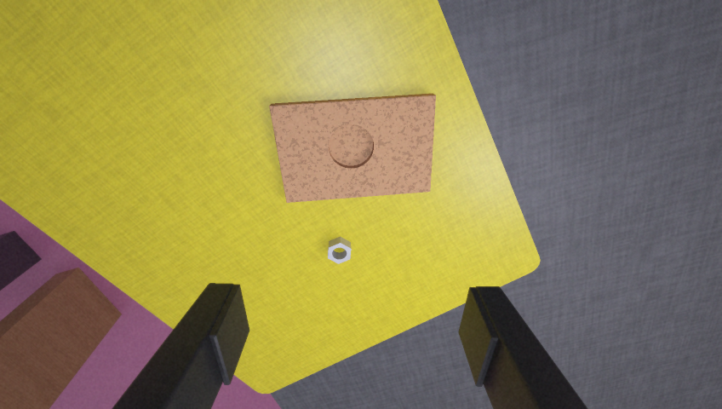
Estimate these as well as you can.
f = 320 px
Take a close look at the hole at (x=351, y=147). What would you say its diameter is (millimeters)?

approx. 33 mm

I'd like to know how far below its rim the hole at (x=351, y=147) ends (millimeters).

approx. 6 mm

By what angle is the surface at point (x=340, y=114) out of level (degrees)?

approx. 0 degrees

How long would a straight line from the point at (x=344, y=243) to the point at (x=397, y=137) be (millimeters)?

approx. 100 mm

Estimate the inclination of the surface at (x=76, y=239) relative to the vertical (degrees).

approx. 90 degrees

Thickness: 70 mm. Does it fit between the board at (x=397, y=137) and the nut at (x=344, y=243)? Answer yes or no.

no

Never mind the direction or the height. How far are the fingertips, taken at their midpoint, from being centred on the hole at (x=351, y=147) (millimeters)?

approx. 8 mm

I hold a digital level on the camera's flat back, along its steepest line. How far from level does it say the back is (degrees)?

approx. 28 degrees

